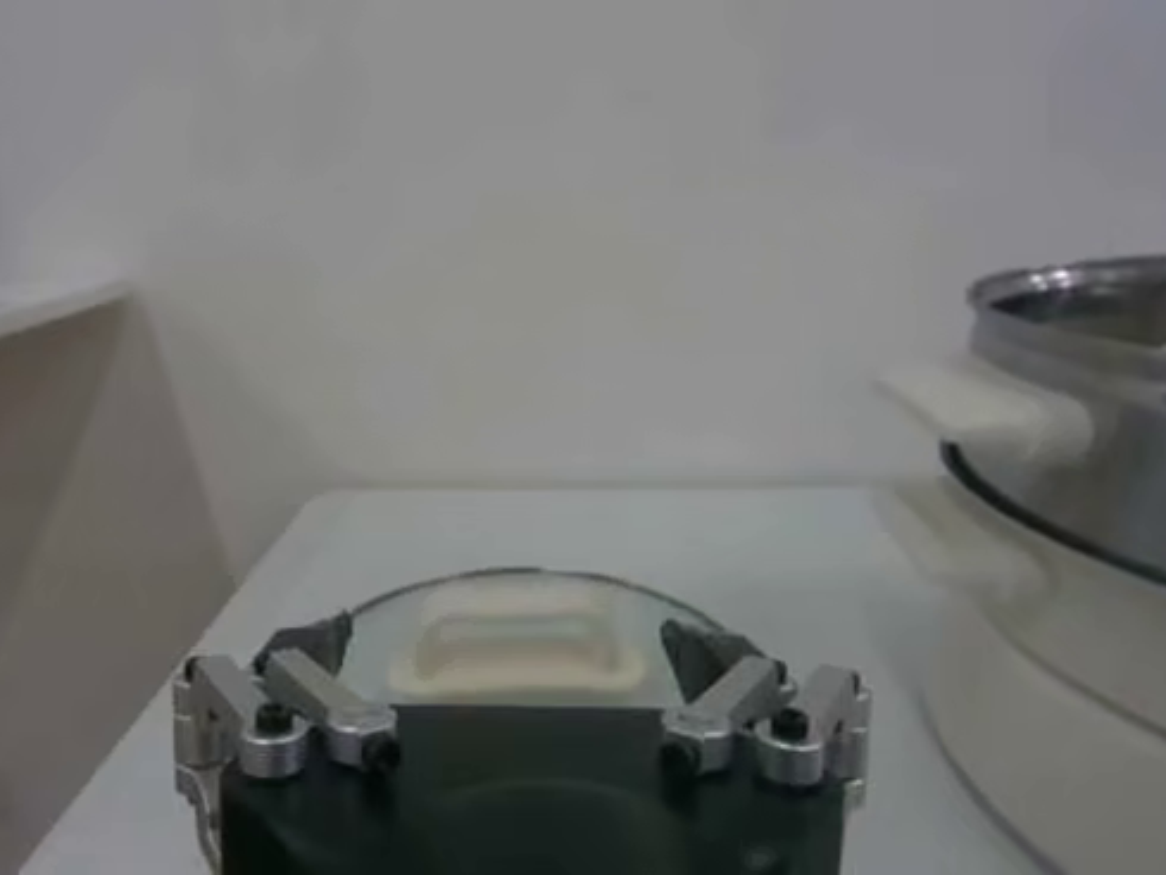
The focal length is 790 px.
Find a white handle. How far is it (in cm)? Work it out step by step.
Position in the image: (1012, 419)
Endpoints: (893, 372), (1087, 451)
Span in pixels = √((1087 − 893)² + (451 − 372)²) = 209 px
Real span ≈ 7.6 cm
Depth = focal length × real span / span in pixels = 790 × 7.6 / 209 = 28.7 cm
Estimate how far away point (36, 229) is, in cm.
70.6
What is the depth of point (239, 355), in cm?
72.2
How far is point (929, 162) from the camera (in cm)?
59.8
